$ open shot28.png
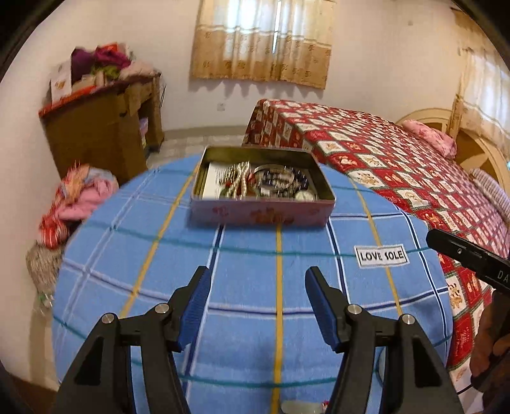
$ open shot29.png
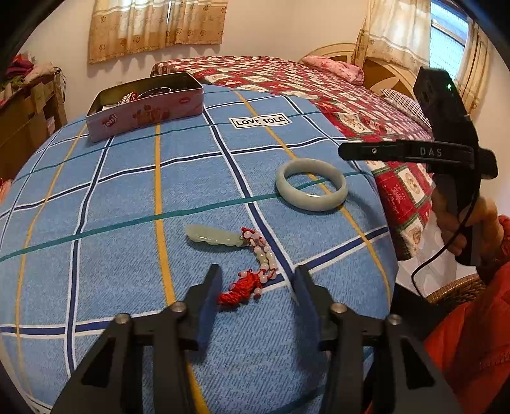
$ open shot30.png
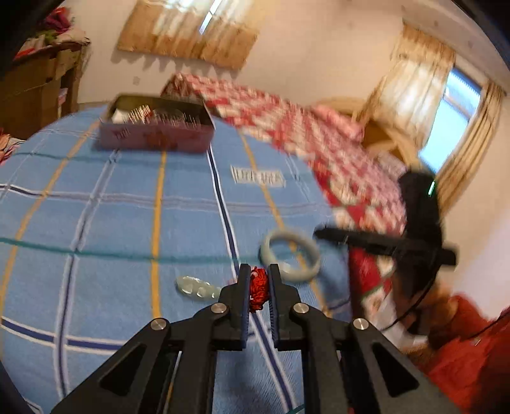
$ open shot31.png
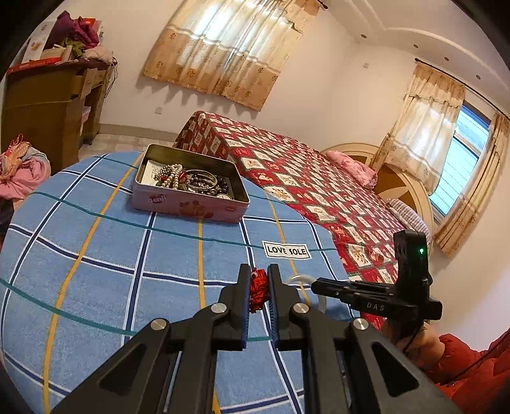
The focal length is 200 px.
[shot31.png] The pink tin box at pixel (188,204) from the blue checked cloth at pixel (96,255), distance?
6.4 inches.
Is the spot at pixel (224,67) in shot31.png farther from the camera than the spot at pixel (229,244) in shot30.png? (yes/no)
Yes.
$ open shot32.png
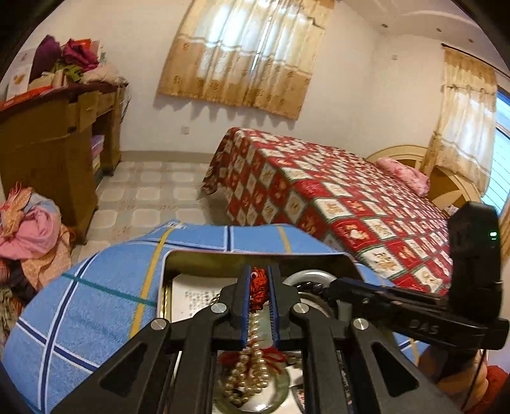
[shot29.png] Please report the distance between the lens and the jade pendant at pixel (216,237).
5.4 inches.
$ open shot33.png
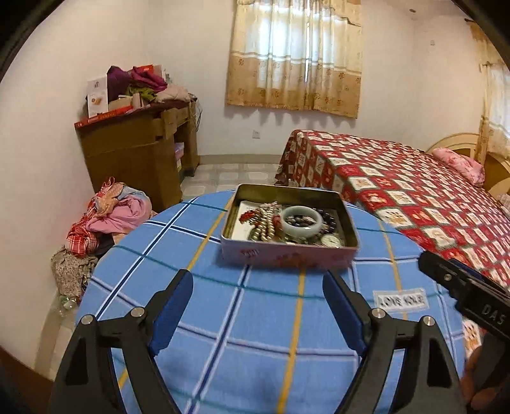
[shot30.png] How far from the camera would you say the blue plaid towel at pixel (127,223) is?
6.6 inches.
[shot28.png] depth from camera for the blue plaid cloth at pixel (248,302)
7.5 inches.
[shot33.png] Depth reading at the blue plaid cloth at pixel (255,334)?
7.6 inches.
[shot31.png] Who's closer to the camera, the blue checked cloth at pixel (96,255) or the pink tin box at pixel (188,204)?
The blue checked cloth.
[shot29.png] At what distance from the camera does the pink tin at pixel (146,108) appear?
8.9 inches.
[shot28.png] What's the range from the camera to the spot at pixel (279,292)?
8.0 inches.
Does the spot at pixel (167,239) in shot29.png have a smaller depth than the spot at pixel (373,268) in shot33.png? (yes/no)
Yes.
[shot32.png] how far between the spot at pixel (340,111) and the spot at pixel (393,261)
98.0 inches.
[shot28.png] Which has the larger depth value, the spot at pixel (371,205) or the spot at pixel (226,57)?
The spot at pixel (226,57).
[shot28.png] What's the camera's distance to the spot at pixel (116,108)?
27.4 inches.
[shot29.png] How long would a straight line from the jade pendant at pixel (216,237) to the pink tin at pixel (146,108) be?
9.6 inches.
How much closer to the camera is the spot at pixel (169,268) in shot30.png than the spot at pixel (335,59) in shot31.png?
73.8 inches.
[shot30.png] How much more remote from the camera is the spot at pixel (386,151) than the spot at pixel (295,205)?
56.0 inches.
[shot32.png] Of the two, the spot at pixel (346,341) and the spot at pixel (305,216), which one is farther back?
The spot at pixel (305,216).
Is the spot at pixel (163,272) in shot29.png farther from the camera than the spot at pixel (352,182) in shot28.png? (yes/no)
No.
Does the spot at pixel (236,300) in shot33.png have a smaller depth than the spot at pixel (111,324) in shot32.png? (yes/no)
No.
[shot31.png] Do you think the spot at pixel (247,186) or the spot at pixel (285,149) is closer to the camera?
The spot at pixel (247,186).
